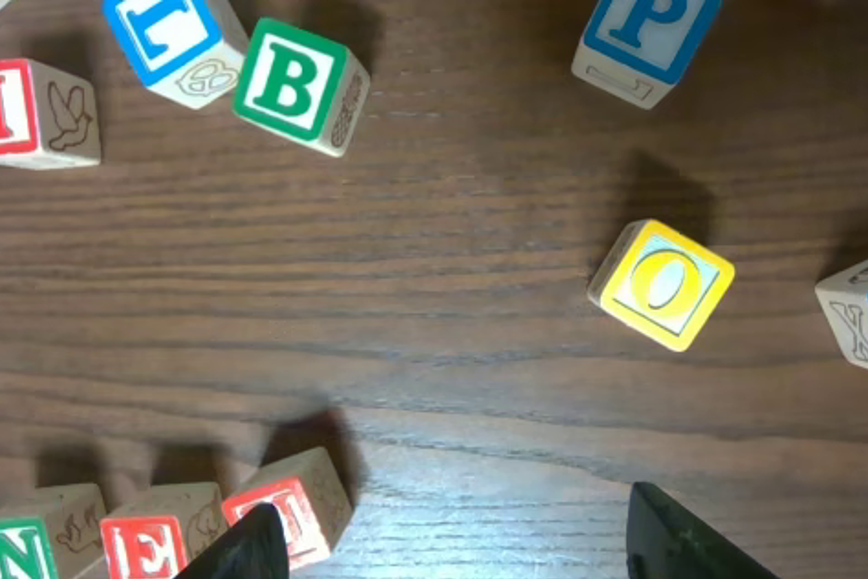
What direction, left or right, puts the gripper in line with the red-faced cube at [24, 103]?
left
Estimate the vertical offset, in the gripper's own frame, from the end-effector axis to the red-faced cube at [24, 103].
5.8 cm up
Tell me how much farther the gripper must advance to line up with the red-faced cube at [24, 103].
12.9 cm
